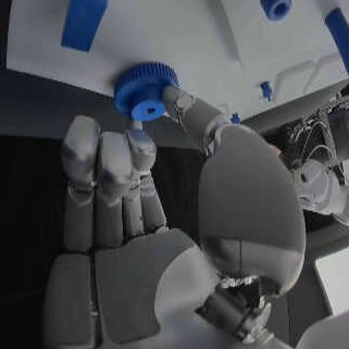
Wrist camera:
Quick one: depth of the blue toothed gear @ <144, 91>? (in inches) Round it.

4 in

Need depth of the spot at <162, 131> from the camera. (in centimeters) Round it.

29 cm

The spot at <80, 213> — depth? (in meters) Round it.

0.07 m

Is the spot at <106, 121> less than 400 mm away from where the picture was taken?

yes

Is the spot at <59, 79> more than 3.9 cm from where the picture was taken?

yes

